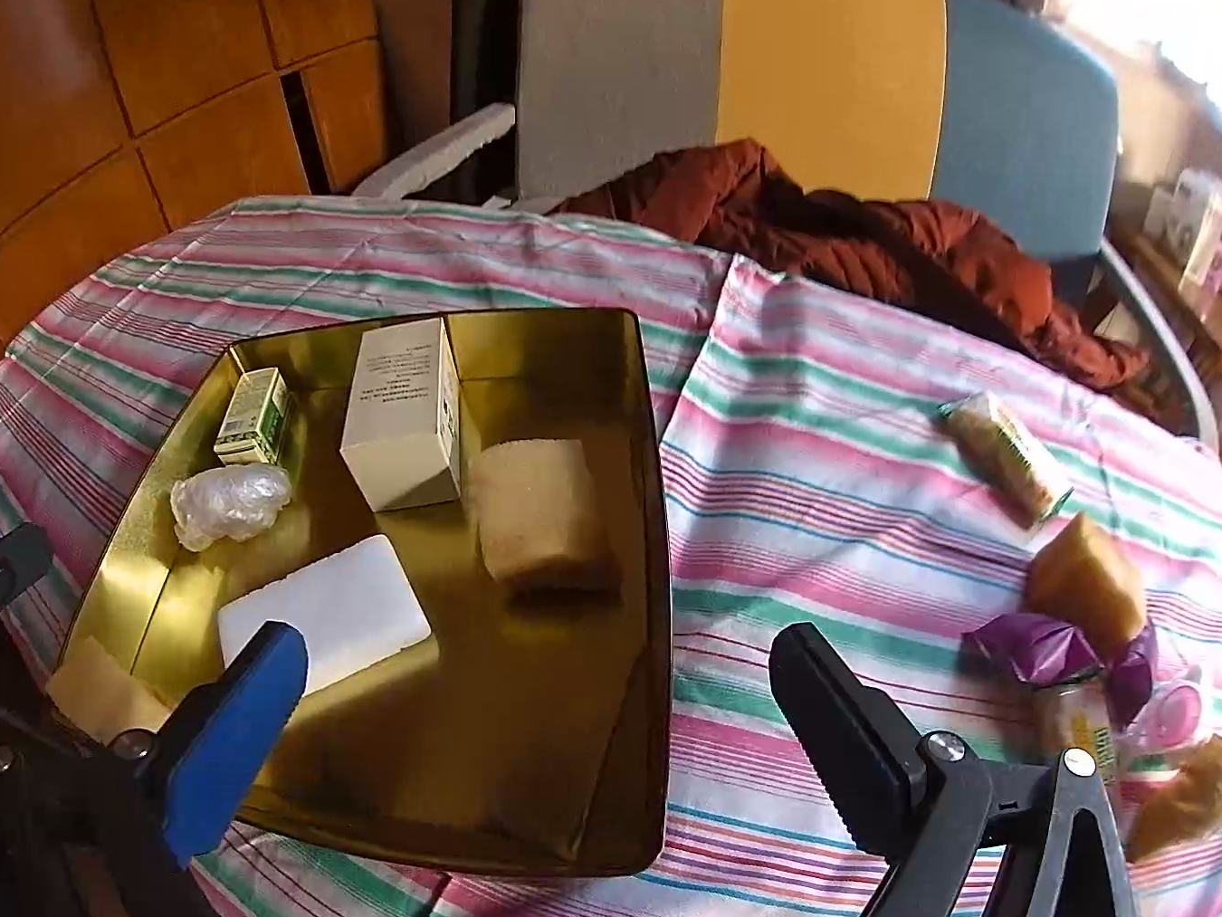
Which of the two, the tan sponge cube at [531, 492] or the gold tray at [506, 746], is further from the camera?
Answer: The tan sponge cube is the farther one.
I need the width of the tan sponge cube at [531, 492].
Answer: It's about 0.053 m across.
